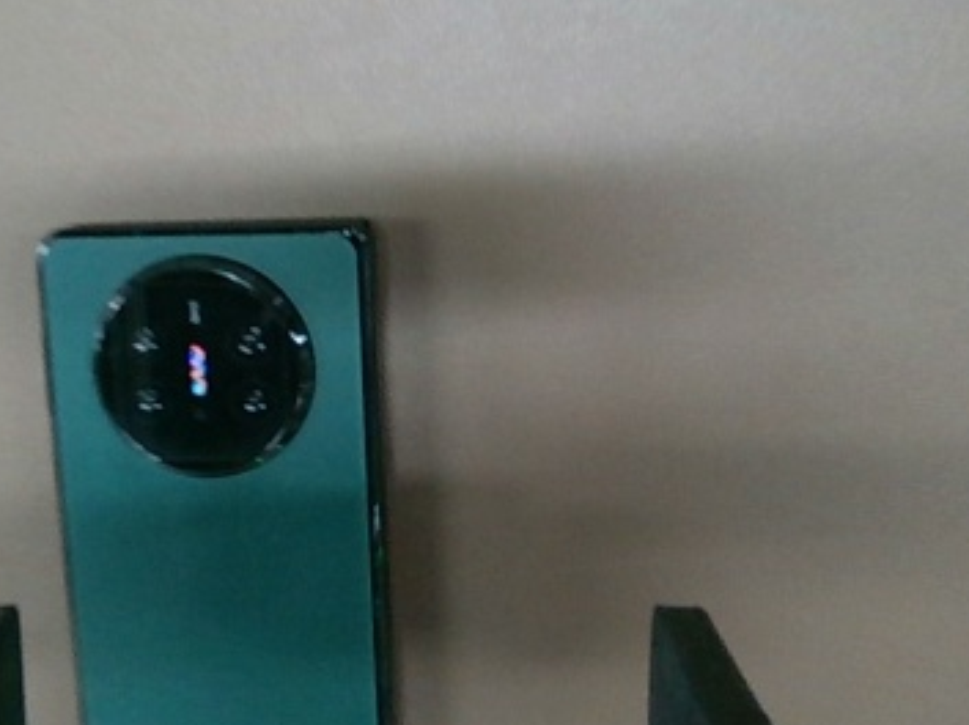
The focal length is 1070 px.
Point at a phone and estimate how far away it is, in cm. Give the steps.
Pixel: (209, 347)
Opposite edges: (67, 557), (383, 544)
Apparent size = √((383 - 67)² + (557 - 544)²) = 316 px
Physical size ≈ 7.0 cm
Depth = focal length · physical size / apparent size = 1070 · 7.0 / 316 = 23.7 cm
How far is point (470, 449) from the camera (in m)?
0.231
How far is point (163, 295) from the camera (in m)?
0.218
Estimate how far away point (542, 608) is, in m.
0.235
